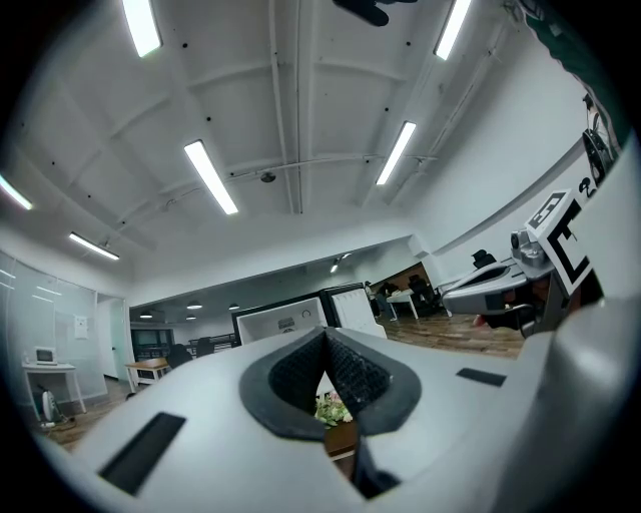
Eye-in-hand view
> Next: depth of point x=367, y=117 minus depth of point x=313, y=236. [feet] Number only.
-5.0
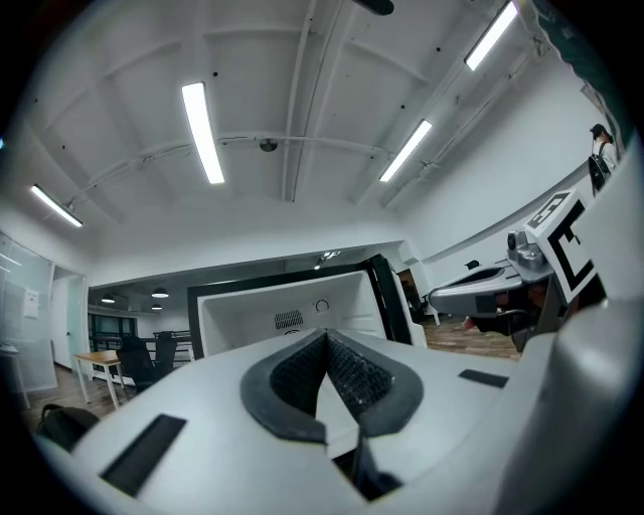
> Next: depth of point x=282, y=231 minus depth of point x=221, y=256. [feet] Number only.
1.5
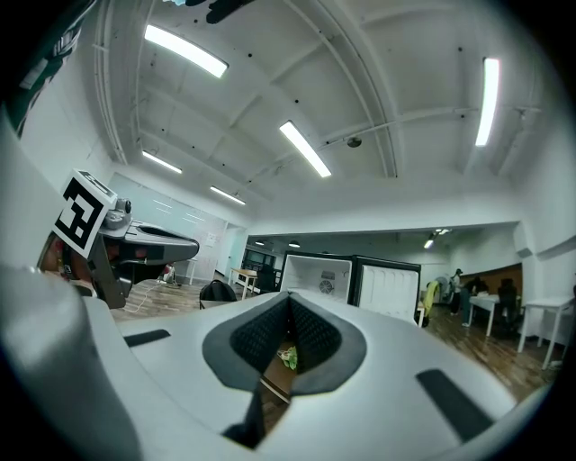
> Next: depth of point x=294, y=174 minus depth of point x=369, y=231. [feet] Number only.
3.3
